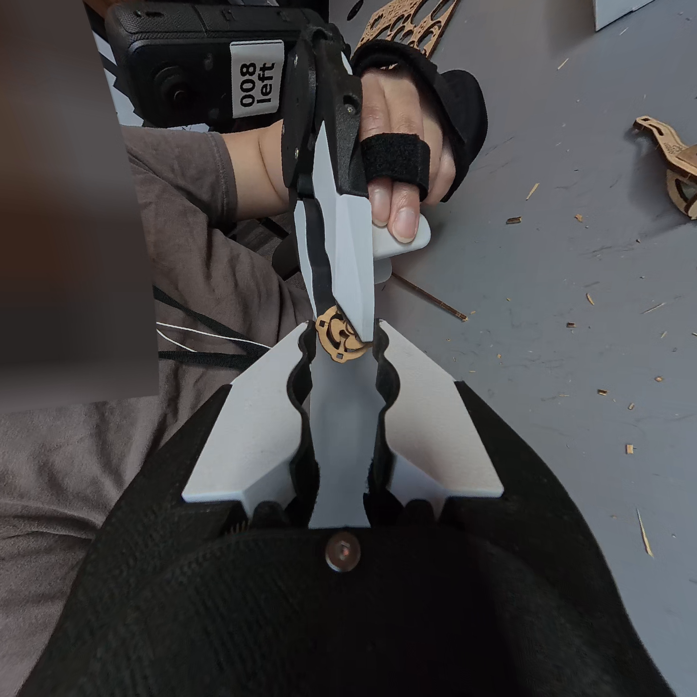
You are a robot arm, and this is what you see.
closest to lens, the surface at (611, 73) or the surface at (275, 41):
the surface at (275, 41)
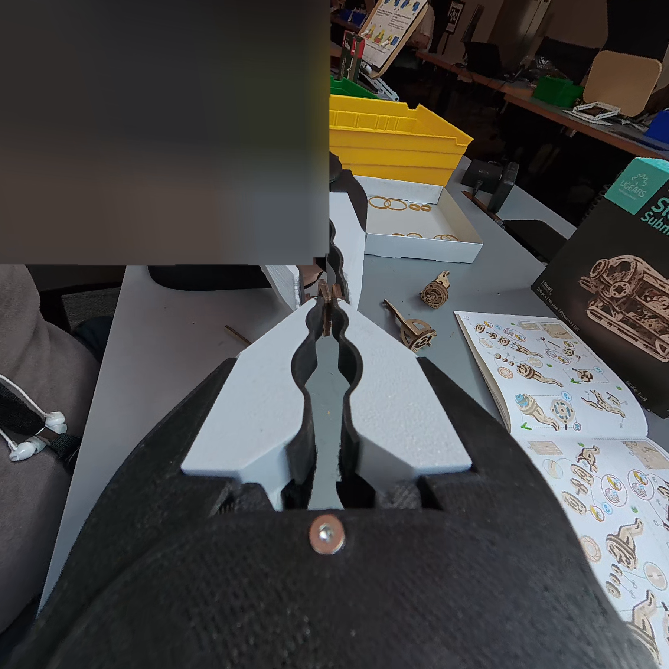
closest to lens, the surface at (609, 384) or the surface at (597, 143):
the surface at (609, 384)
